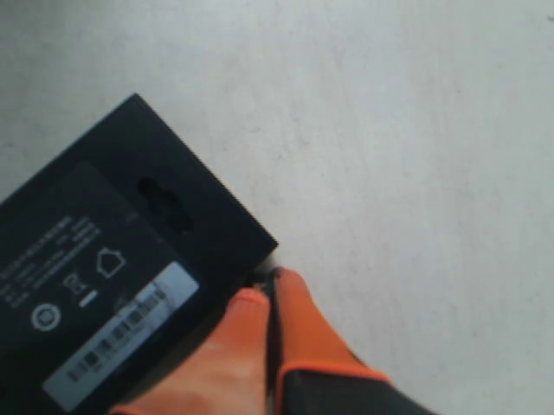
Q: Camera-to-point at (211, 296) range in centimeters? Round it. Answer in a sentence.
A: From the viewpoint of this photo, the point at (211, 296) is 10 centimetres away.
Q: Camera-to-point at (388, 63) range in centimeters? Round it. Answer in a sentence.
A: From the viewpoint of this photo, the point at (388, 63) is 13 centimetres away.
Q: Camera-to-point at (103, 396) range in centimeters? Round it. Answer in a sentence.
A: From the viewpoint of this photo, the point at (103, 396) is 10 centimetres away.
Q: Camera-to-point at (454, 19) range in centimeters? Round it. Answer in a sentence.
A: From the viewpoint of this photo, the point at (454, 19) is 14 centimetres away.
